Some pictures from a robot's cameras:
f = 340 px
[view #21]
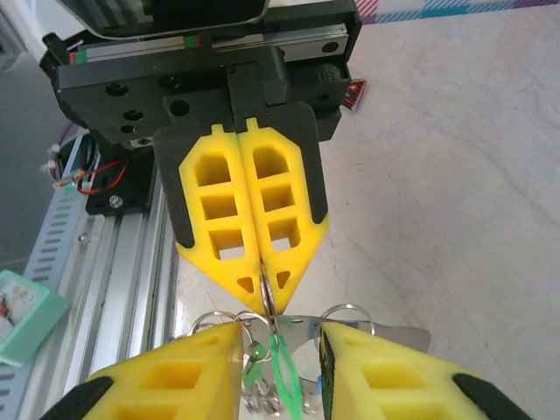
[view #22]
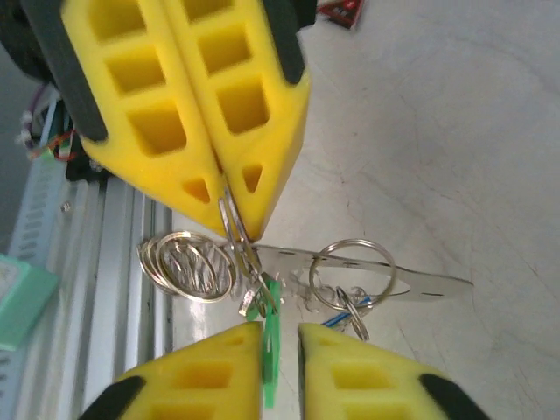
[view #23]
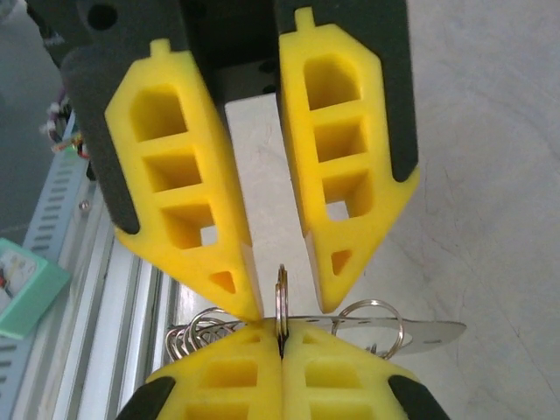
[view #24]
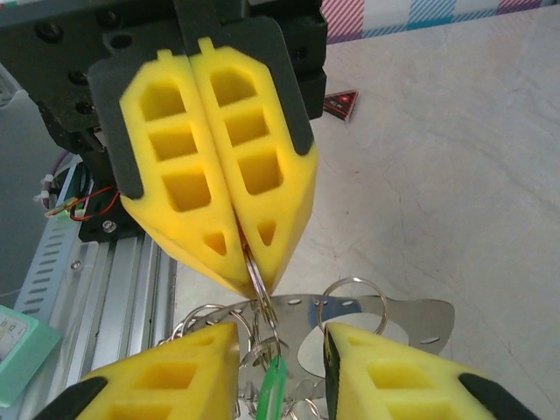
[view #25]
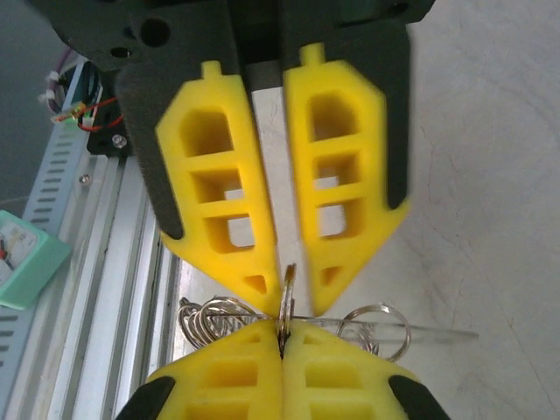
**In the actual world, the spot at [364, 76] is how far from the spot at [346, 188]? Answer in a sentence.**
The spot at [346, 188] lies at a distance from the spot at [364, 76] of about 25 millimetres.

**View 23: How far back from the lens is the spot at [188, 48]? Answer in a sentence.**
The camera is separated from the spot at [188, 48] by 70 millimetres.

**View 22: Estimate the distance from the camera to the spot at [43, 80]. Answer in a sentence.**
The spot at [43, 80] lies at roughly 302 millimetres from the camera.

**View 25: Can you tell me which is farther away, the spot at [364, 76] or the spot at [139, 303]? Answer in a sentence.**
Between the spot at [139, 303] and the spot at [364, 76], the one that lies farther from the camera is the spot at [139, 303].

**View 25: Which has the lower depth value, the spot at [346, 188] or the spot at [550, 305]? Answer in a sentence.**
Checking the spot at [346, 188] against the spot at [550, 305], the one with less depth is the spot at [346, 188].

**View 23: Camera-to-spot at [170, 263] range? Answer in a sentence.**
The camera is separated from the spot at [170, 263] by 76 millimetres.

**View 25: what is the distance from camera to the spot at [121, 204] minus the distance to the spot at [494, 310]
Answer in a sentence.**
Seen from the camera, the spot at [121, 204] lies further off than the spot at [494, 310] by about 61 millimetres.

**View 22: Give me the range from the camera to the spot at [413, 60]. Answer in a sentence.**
Relative to the camera, the spot at [413, 60] sits at a depth of 349 millimetres.

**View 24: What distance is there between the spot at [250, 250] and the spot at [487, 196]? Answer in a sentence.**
The real-world distance between the spot at [250, 250] and the spot at [487, 196] is approximately 338 millimetres.

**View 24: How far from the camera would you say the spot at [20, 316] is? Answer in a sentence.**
The photo places the spot at [20, 316] at a depth of 278 millimetres.

